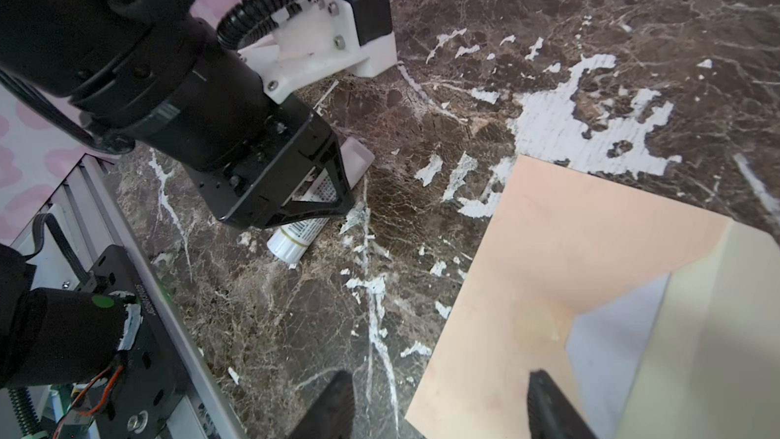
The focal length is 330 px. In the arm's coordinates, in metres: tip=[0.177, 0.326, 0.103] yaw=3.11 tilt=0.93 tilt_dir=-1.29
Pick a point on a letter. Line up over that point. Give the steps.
Letter: at (617, 333)
Going straight down, the gripper lands at: (504, 345)
Offset right in the image: about 0.056 m
Offset up in the image: about 0.006 m
Image right, in the arm's axes = (cos(yaw), sin(yaw)) = (cos(3.11), sin(3.11)) = (-1.000, 0.032)
Image up, in the arm's axes = (-sin(yaw), cos(yaw)) = (-0.032, -1.000)
Move = offset right * image right + offset up * image up = 0.056 * (-1.000, 0.032) + 0.006 * (-0.032, -1.000) = (-0.056, -0.004) m
Goal = tip + move = (0.177, 0.326) + (-0.056, -0.004) = (0.121, 0.322) m
Length of the move = sqrt((-0.056)^2 + (-0.004)^2) = 0.056 m
Lined up before the move (within 0.02 m)? 0.056 >= 0.02, so no
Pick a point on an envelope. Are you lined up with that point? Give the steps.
Envelope: at (555, 248)
Going straight down, the gripper lands at: (504, 345)
Offset right in the image: about 0.033 m
Offset up in the image: about 0.047 m
Image right, in the arm's axes = (cos(yaw), sin(yaw)) = (cos(3.11), sin(3.11)) = (-1.000, 0.032)
Image up, in the arm's axes = (-sin(yaw), cos(yaw)) = (-0.032, -1.000)
Move = offset right * image right + offset up * image up = 0.033 * (-1.000, 0.032) + 0.047 * (-0.032, -1.000) = (-0.035, -0.046) m
Goal = tip + move = (0.177, 0.326) + (-0.035, -0.046) = (0.142, 0.280) m
Length of the move = sqrt((-0.035)^2 + (-0.046)^2) = 0.058 m
Lined up (within 0.02 m)? 0.058 >= 0.02, so no
